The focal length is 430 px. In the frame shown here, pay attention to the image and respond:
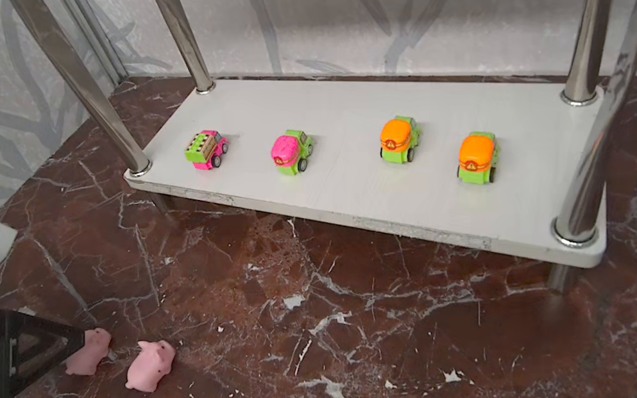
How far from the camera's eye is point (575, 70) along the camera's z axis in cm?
41.5

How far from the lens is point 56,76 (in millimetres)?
807

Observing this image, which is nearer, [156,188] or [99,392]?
[99,392]

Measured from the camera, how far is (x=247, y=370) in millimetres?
400

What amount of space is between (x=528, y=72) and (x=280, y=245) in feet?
1.359

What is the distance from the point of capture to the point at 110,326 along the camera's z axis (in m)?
0.467

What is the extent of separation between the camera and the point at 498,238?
1.171 ft

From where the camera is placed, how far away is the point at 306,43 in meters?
0.711

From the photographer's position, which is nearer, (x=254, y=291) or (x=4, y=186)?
(x=254, y=291)

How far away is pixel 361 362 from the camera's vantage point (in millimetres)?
382

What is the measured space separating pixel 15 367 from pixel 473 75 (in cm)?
63.4

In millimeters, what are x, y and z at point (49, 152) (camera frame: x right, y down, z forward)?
(-530, -85, 814)

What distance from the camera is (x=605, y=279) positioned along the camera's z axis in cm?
38.5

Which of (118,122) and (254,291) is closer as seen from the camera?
(254,291)

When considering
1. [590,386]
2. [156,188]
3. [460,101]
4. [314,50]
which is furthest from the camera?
[314,50]

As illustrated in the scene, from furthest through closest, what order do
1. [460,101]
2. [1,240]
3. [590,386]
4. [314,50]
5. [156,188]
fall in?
[314,50]
[156,188]
[460,101]
[1,240]
[590,386]

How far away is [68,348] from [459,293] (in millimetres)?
356

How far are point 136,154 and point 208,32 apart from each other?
0.345 m

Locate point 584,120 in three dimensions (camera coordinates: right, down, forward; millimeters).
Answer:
(243, -68, 417)

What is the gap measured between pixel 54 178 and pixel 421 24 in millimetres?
615

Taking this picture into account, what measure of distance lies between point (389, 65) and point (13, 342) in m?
0.583

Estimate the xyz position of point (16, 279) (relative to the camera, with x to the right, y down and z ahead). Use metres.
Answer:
(-0.399, 0.100, 0.548)

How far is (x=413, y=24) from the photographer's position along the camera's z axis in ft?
2.054
